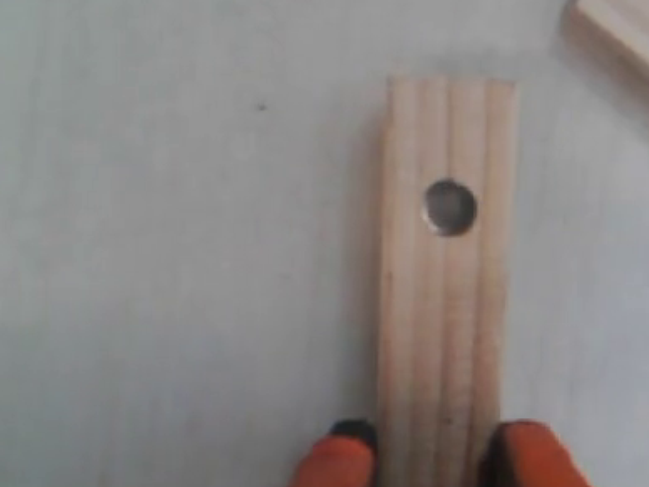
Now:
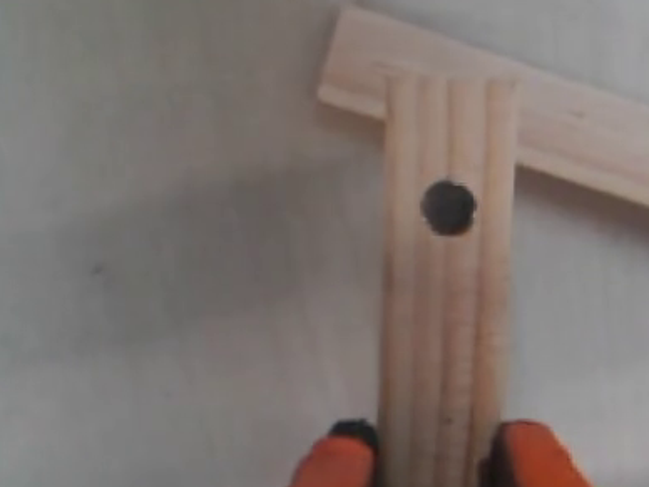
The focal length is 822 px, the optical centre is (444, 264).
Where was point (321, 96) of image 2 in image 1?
[581, 5]
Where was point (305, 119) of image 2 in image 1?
[553, 25]
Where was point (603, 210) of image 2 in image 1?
out of view
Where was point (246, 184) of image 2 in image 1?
[463, 77]
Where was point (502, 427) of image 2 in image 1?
on the gripper
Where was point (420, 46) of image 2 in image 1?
out of view
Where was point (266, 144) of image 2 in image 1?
[501, 39]
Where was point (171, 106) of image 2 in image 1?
out of view
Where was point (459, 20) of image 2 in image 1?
out of view
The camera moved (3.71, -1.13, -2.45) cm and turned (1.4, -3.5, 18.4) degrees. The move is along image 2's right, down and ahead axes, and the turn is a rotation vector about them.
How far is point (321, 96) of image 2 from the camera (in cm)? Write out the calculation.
In image 1: (581, 5)
Lens distortion: small
Without the rotation = (581, 5) rotated by (-1.4, 3.5, -18.4) degrees = (545, -14)
Parallax in x = 545 − 321 = 224 px
Pixels from centre = 545 − 444 = 101 px
Depth = (focal length × move right − pixels from centre × move ahead) / parallax = (822 × 3.71 − 101 × (-2.45)) / 224 = (3049.62 − (-247.45)) / 224 = 3297.07 / 224 = 14.7 cm
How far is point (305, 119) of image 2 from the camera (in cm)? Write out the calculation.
In image 1: (553, 25)
Lens distortion: small
Without the rotation = (553, 25) rotated by (-1.4, 3.5, -18.4) degrees = (525, 15)
Parallax in x = 525 − 305 = 220 px
Pixels from centre = 525 − 444 = 81 px
Depth = (focal length × move right − pixels from centre × move ahead) / parallax = (822 × 3.71 − 81 × (-2.45)) / 220 = (3049.62 − (-198.45)) / 220 = 3248.07 / 220 = 14.8 cm
